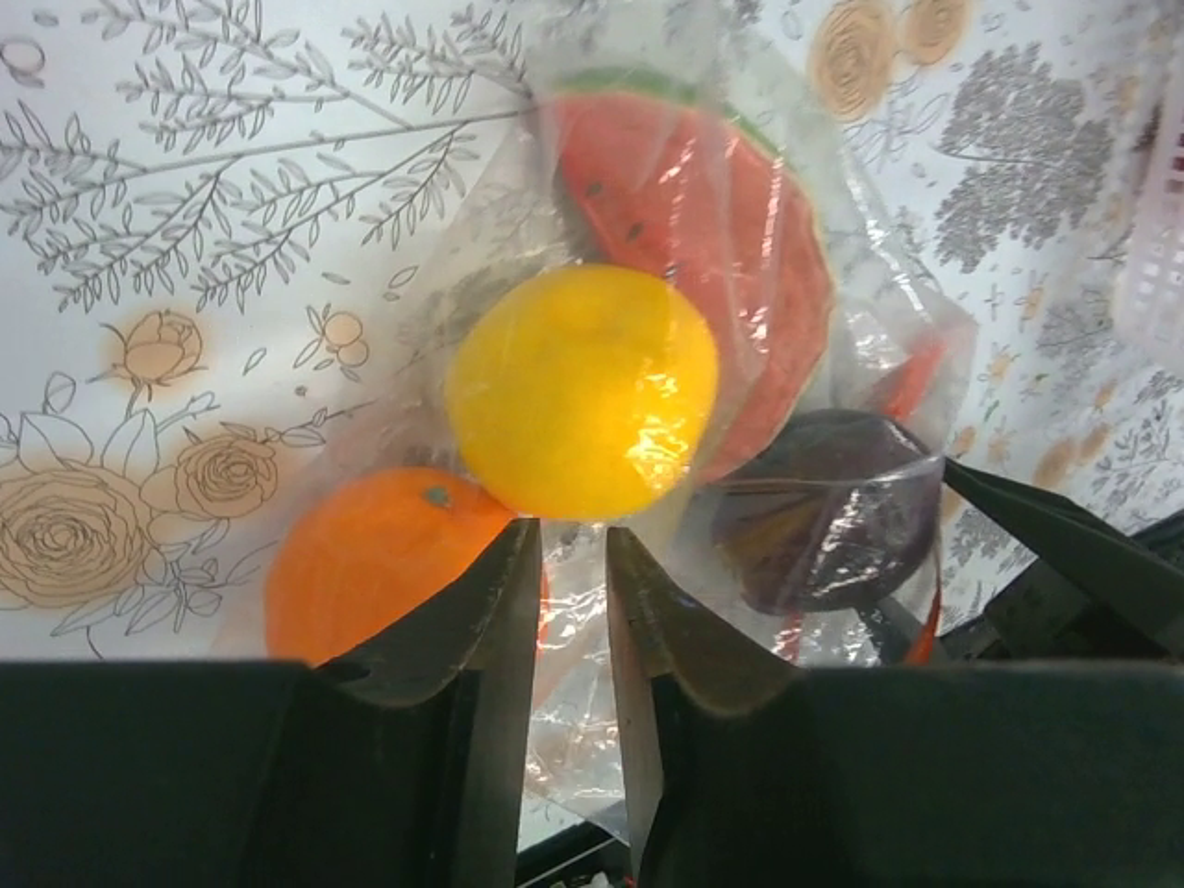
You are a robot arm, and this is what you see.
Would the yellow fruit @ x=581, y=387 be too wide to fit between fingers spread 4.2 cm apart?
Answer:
Yes.
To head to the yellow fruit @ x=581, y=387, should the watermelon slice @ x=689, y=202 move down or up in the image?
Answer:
Down.
